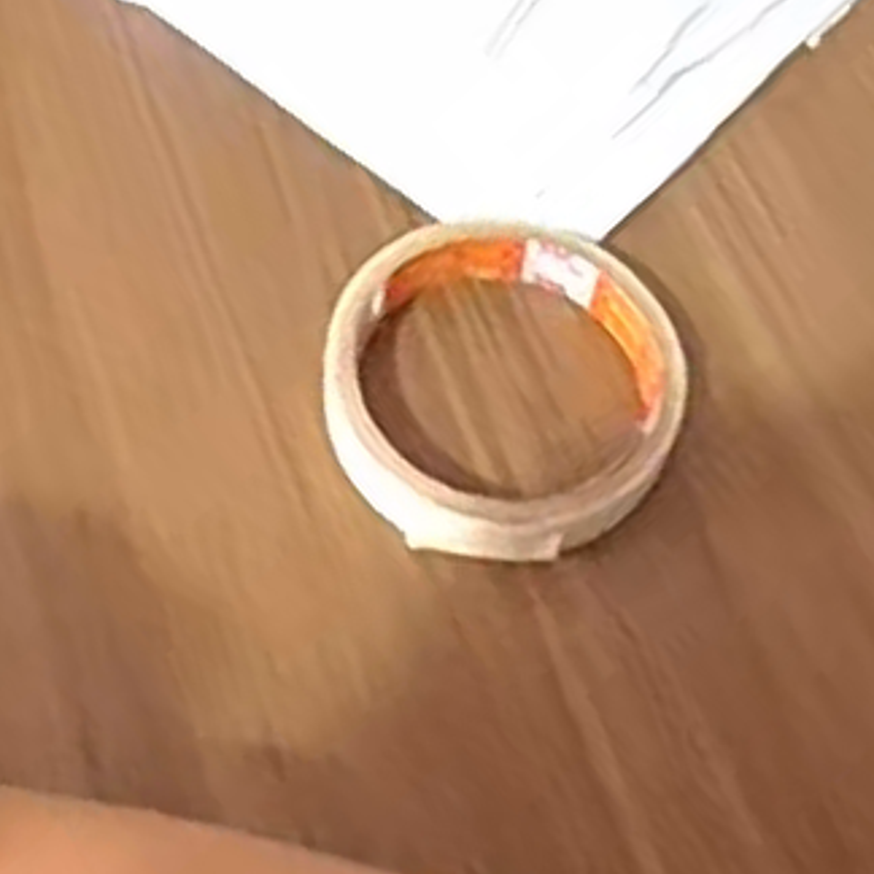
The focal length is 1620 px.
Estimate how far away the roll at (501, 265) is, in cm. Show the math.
Edge pixels: (320, 394), (691, 394)
Real size ≈ 9.3 cm
Size in pixels = 691 - 320 = 371 px
Depth = focal length · real size / size in pixels = 1620 · 9.3 / 371 = 40.6 cm
